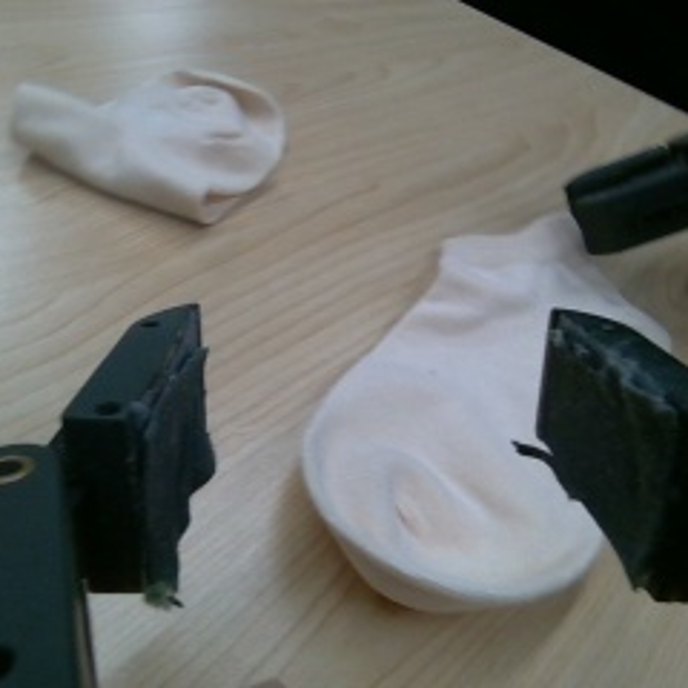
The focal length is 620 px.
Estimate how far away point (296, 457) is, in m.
0.17
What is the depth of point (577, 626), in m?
0.15
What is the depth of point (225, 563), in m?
0.14
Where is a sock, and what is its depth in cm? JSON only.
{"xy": [176, 147], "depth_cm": 24.0}
